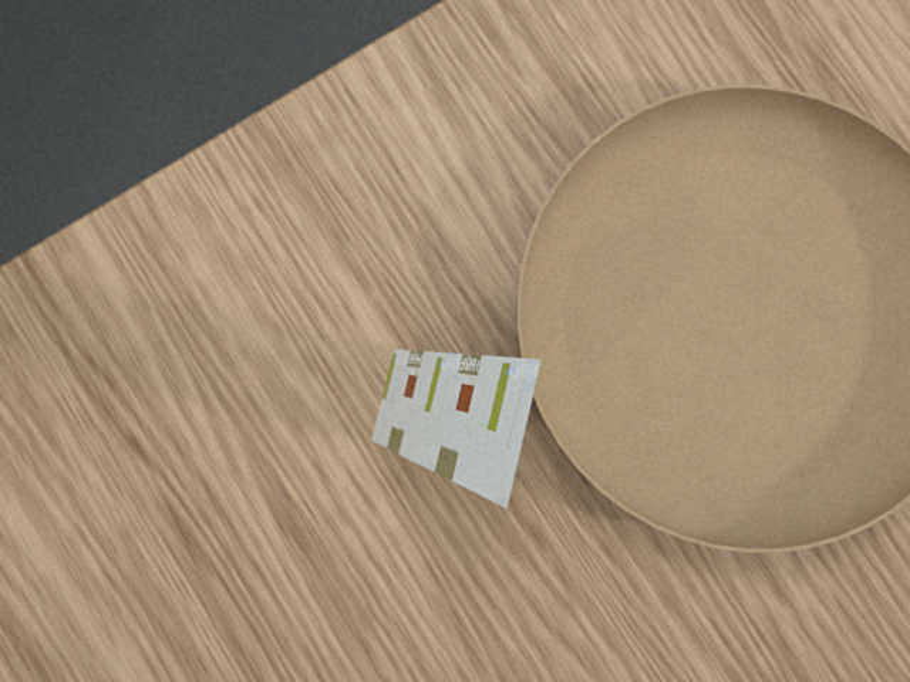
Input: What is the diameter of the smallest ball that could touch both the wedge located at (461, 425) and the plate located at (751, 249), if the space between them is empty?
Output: 0.2 inches
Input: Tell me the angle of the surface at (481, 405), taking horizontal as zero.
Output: 66 deg
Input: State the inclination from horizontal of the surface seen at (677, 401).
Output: 0 deg
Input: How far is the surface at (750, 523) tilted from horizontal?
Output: 35 deg
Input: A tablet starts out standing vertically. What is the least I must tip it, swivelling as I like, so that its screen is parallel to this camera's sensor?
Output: 85 deg
